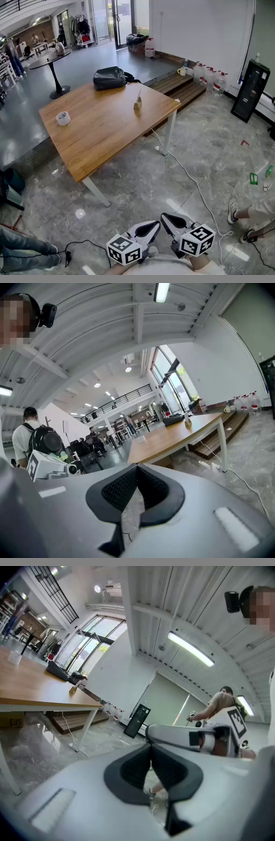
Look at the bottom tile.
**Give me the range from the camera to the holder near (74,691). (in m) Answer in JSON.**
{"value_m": 0.69}

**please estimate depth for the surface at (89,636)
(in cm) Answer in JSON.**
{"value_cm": 361}

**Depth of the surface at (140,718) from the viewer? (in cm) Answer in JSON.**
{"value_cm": 250}

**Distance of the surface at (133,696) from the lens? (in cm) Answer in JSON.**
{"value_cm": 311}

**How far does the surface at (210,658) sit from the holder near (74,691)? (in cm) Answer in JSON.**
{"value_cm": 235}

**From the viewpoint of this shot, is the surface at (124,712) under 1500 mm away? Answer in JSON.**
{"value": false}

